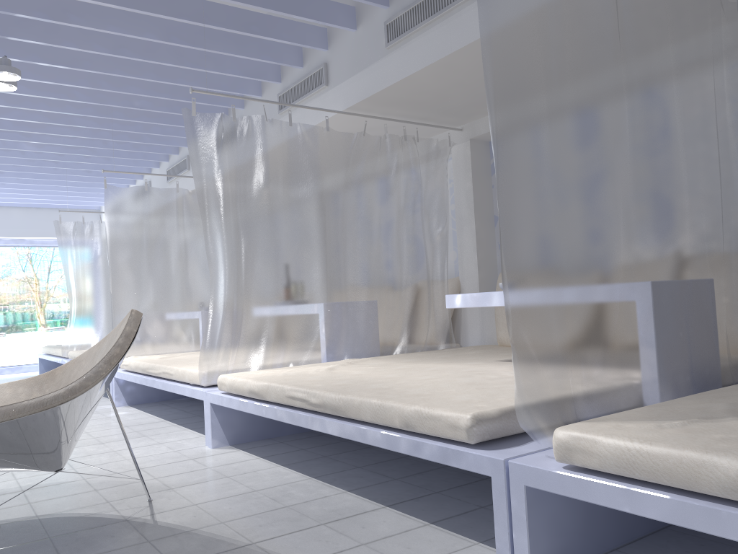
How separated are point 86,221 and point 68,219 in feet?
0.84

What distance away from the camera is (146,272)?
5523 mm

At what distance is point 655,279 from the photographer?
7.02 ft

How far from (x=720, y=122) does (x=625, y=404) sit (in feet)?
3.96

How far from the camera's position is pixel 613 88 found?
2.05 m

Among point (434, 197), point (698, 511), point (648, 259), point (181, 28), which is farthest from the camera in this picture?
point (434, 197)

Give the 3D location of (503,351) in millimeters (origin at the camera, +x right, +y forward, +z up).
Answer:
(798, 3796, -443)

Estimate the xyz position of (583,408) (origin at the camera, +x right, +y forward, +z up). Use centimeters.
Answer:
(63, 187, -38)

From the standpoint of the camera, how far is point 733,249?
7.98ft

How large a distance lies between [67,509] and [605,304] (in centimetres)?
212

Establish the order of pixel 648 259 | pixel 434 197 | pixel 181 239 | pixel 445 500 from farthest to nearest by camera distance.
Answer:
pixel 181 239
pixel 434 197
pixel 445 500
pixel 648 259

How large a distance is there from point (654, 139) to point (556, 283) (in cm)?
70

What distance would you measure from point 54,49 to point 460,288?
327 centimetres

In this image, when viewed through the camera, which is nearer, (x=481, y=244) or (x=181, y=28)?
(x=181, y=28)

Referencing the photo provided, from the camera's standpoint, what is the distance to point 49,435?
2.06m

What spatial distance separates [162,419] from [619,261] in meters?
3.51

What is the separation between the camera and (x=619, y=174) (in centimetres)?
204

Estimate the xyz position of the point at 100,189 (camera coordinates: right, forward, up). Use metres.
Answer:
(-3.68, 8.76, 1.20)

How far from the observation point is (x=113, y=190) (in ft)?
17.7

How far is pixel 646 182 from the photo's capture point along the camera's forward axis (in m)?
2.13

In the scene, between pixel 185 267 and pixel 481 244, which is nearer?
pixel 481 244

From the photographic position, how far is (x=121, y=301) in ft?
17.7

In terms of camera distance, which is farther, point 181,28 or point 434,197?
point 434,197
